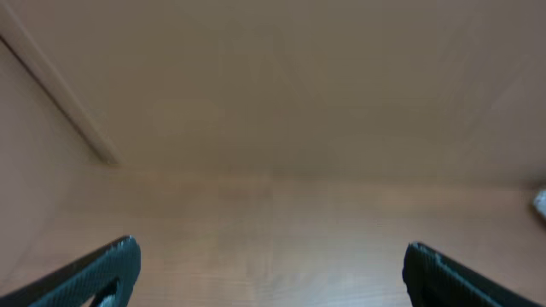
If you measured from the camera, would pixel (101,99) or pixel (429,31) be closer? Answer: pixel (429,31)
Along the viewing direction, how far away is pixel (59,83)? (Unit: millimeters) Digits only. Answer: 534
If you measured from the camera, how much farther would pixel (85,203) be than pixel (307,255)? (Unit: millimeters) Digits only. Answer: 89
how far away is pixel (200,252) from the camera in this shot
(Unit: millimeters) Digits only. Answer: 582
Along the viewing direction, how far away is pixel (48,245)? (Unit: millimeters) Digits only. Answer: 592
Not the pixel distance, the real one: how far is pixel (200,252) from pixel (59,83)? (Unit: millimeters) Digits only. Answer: 437
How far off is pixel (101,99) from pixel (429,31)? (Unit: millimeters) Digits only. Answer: 601
